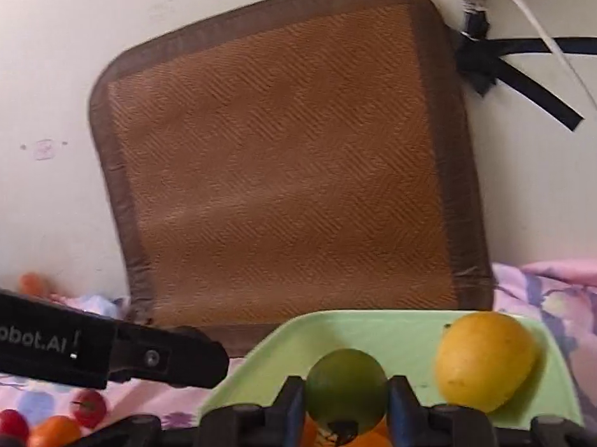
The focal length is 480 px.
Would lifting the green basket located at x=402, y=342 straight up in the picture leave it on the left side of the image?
no

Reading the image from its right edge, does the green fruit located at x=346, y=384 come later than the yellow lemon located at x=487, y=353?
yes

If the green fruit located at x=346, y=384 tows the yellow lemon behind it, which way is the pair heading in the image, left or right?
left

